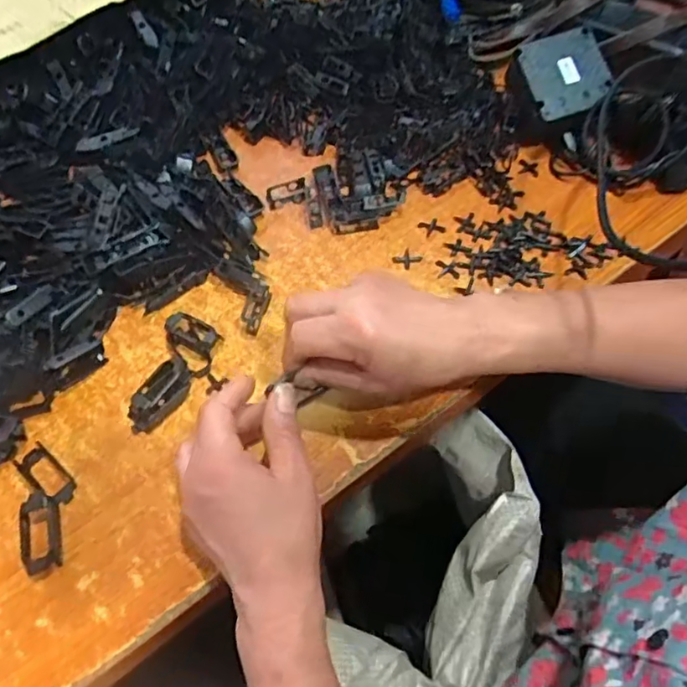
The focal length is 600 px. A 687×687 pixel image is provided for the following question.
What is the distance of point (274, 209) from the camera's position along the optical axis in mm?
555

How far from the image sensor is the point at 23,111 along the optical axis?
597 mm

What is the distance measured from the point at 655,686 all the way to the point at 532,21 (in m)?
0.639

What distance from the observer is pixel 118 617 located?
0.364m

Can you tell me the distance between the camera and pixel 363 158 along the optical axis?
22.28 inches

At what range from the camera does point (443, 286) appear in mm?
485

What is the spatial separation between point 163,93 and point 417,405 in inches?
16.59

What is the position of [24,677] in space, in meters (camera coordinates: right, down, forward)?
(-0.186, 0.195, 0.350)

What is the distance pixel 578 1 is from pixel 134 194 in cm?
47.3

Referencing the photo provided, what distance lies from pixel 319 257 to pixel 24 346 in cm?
24.1

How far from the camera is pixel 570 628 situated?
0.447m

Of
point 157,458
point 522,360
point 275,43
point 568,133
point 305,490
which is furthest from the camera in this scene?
point 275,43

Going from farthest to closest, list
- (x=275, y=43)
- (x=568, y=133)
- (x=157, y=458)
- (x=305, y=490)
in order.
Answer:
1. (x=275, y=43)
2. (x=568, y=133)
3. (x=157, y=458)
4. (x=305, y=490)

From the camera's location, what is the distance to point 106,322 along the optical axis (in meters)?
0.490

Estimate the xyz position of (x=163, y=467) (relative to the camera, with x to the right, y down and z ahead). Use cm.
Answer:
(-12.6, 8.6, 41.8)

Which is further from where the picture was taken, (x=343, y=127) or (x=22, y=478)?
(x=343, y=127)

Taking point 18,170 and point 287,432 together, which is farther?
point 18,170

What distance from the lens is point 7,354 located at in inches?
17.38

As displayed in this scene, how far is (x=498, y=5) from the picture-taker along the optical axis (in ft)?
2.126

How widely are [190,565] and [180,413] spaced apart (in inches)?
4.36

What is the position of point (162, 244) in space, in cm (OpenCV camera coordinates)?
(-15.2, -8.3, 50.1)

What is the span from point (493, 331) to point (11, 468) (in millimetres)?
348
